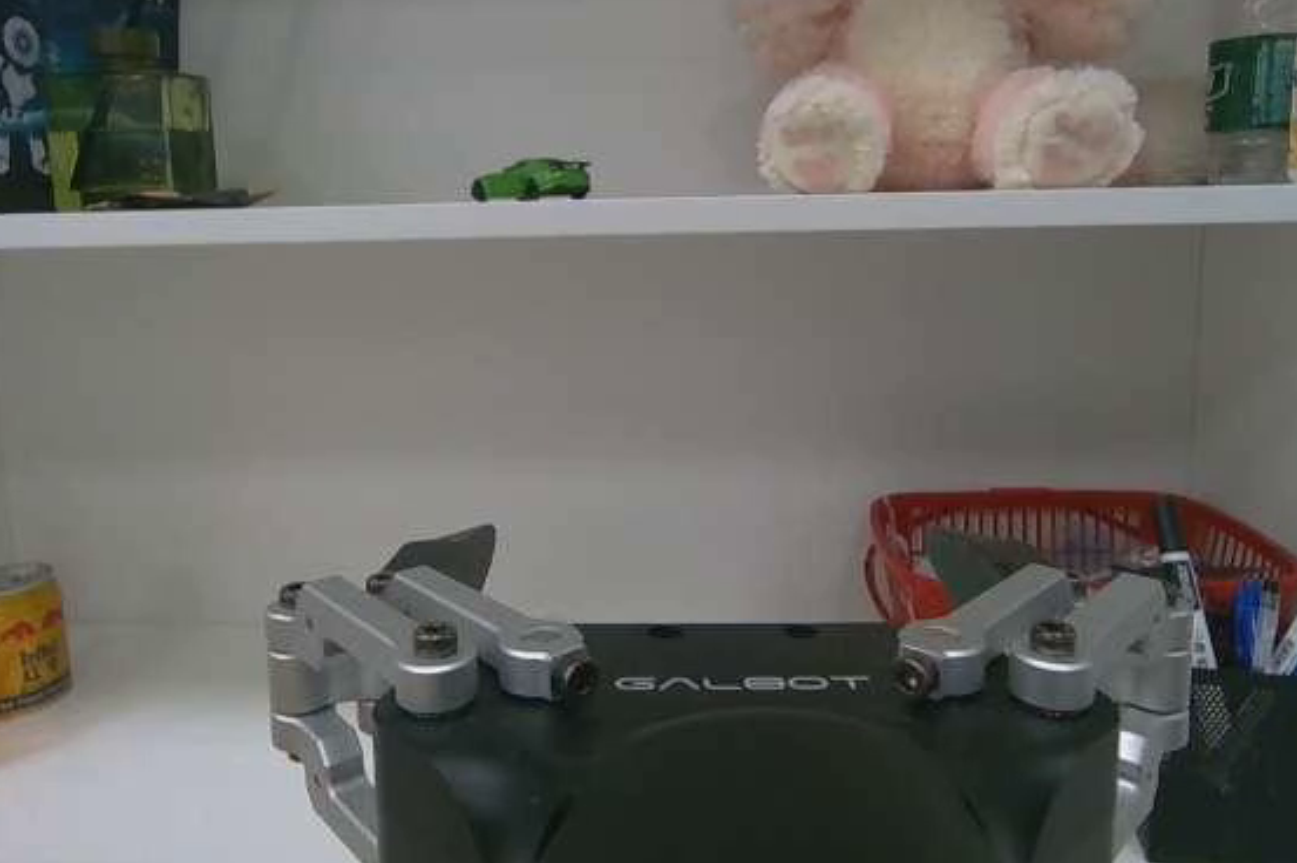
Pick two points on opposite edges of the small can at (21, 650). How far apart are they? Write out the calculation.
Physical size ~ 9.7 cm
Opposite edges: (10, 567), (29, 706)
Size in the image = sqrt((29 - 10)**2 + (706 - 567)**2) = 140 px
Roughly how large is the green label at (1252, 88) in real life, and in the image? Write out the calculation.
Physical size ~ 5.3 cm
Opposite edges: (1252, 36), (1252, 130)
Size in the image = 130 - 36 = 94 px
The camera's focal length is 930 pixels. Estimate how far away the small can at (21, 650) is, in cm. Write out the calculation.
Distance from the camera = focal length * physical size / size in the image = 930 * 9.7 / 140 = 64.4 cm
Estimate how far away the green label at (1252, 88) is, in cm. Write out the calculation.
Distance from the camera = focal length * physical size / size in the image = 930 * 5.3 / 94 = 52.4 cm
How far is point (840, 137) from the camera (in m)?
0.484
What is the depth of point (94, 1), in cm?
62.4
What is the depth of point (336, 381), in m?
0.734
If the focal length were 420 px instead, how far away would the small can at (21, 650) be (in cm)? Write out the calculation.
Distance from the camera = focal length * physical size / size in the image = 420 * 9.7 / 140 = 29.1 cm
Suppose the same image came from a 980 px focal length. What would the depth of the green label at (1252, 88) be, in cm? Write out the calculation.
Distance from the camera = focal length * physical size / size in the image = 980 * 5.3 / 94 = 55.3 cm
